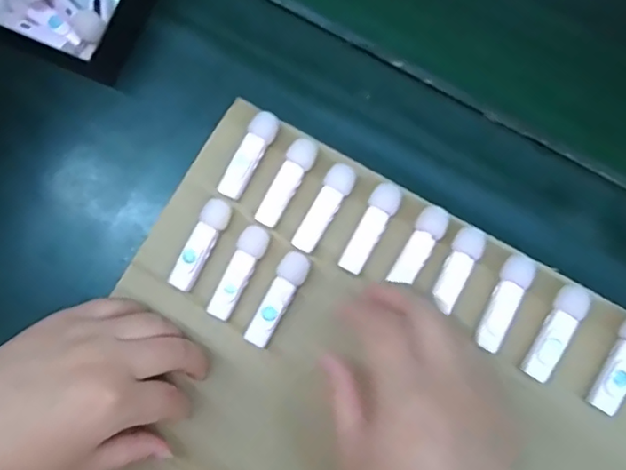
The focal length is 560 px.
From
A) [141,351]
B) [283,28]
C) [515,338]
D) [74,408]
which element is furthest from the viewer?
[283,28]

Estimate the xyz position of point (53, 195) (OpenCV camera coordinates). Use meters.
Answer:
(-0.188, -0.029, 0.396)

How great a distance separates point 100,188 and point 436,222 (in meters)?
0.24

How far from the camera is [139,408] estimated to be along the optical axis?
301 millimetres

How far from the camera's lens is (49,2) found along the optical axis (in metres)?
0.39

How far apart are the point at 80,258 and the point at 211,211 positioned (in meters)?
0.10

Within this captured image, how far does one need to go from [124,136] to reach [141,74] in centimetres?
4.8

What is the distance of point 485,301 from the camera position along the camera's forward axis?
1.229 feet

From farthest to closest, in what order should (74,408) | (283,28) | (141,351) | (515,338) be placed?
(283,28) → (515,338) → (141,351) → (74,408)

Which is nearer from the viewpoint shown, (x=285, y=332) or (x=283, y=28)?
(x=285, y=332)

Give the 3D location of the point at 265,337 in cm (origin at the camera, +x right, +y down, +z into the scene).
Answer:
(-3.1, 6.5, 36.7)

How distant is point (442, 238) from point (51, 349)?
0.810 feet

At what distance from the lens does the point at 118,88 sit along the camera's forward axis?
1.322 feet

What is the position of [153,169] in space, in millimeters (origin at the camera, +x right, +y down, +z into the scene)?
(-117, -48, 401)

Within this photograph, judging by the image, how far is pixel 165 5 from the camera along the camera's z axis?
41.0cm

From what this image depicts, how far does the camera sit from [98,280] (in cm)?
38.3

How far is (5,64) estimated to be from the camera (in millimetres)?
399

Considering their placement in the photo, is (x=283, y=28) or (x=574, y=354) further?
(x=283, y=28)

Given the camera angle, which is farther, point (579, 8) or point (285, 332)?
point (579, 8)

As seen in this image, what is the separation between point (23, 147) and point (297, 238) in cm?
21.5

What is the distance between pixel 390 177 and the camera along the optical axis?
0.39 m

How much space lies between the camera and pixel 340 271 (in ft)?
1.24

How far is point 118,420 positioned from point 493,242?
9.93 inches
